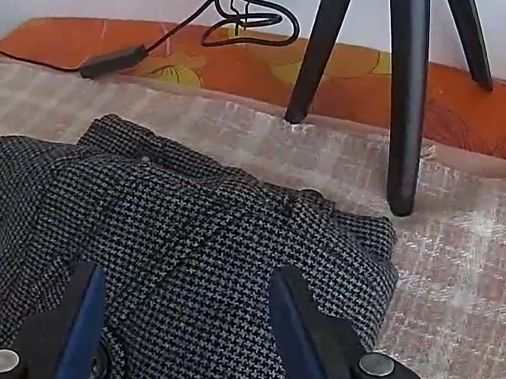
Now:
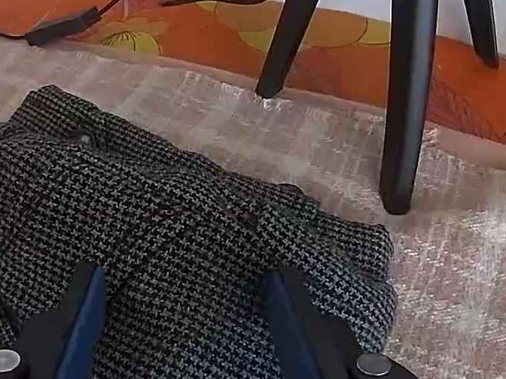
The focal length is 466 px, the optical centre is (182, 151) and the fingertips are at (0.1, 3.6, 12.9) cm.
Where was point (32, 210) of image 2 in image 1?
[109, 211]
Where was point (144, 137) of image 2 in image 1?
[194, 156]
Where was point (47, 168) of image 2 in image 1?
[123, 178]
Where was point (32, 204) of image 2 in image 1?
[109, 206]
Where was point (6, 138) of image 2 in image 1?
[86, 158]
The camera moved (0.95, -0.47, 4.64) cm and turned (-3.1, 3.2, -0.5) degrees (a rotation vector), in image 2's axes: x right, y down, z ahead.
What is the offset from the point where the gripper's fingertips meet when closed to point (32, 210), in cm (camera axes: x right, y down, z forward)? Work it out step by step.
In image 1: (109, 211)
Lens distortion: too large to triangulate
Depth ≈ 13.5 cm
Right of the camera ≈ -4.6 cm
Down from the camera ≈ 1.8 cm
Offset = (right, down, depth) − fingertips = (-4.6, 1.8, 13.5) − (0.1, 3.6, 12.9) = (-4.7, -1.8, 0.6) cm
Between the fingers? maybe
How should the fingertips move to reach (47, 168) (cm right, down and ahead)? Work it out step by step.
In image 1: (123, 178)
Lens distortion: too large to triangulate
Depth ≈ 14.0 cm
Right of the camera = (x − centre x) × depth ÷ focal length = (47 − 182) × 14.0 ÷ 466 = -4.1 cm
Down from the camera = (y − centre y) × depth ÷ focal length = (168 − 151) × 14.0 ÷ 466 = 0.5 cm
Offset = (right, down, depth) − fingertips = (-4.1, 0.5, 14.0) − (0.1, 3.6, 12.9) = (-4.2, -3.1, 1.1) cm
Between the fingers? no
